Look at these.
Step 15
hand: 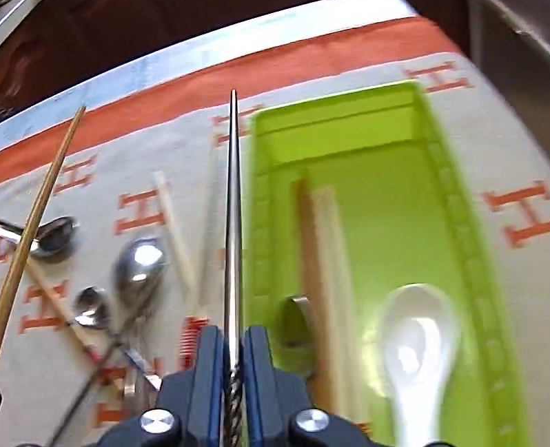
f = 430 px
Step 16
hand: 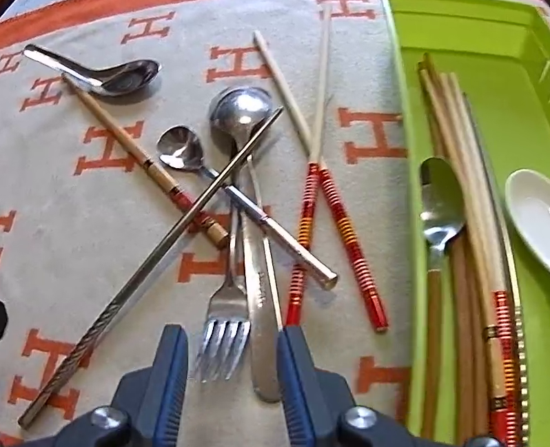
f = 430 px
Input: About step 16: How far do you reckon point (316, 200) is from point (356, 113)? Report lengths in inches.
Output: 3 inches
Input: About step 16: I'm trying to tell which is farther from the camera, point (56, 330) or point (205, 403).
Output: point (56, 330)
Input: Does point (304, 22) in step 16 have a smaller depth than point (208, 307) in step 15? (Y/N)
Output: N
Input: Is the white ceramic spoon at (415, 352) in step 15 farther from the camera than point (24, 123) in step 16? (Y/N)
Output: N
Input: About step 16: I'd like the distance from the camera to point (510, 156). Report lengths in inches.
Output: 9 inches
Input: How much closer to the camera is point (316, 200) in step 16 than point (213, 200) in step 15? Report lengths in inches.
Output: 3 inches
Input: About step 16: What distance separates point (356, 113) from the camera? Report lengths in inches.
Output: 10 inches
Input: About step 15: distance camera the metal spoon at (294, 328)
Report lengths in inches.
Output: 8 inches
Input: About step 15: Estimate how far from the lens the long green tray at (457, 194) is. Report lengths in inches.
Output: 8 inches
